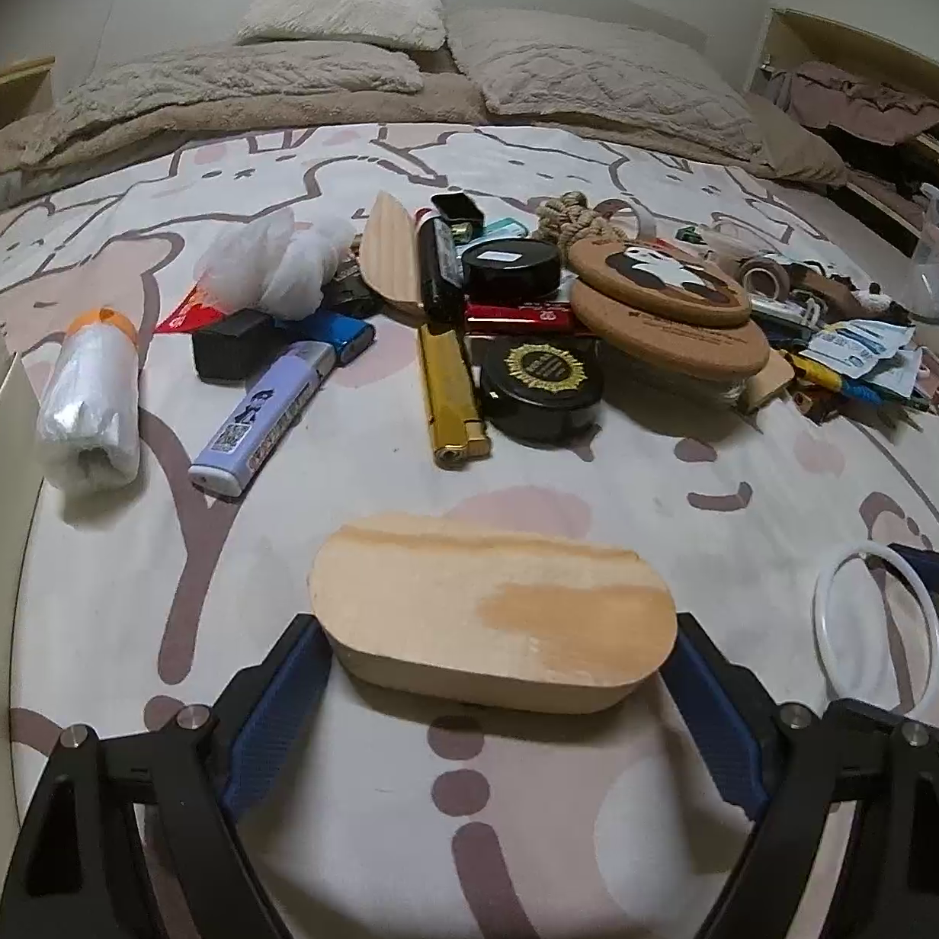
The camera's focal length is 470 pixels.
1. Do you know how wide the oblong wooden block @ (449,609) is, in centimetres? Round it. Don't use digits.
Four centimetres.
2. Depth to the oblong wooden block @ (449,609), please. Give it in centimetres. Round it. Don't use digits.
Ten centimetres.
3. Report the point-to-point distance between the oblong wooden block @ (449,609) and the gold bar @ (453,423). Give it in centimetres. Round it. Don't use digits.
Eight centimetres.
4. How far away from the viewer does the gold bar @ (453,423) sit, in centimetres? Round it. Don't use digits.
Sixteen centimetres.
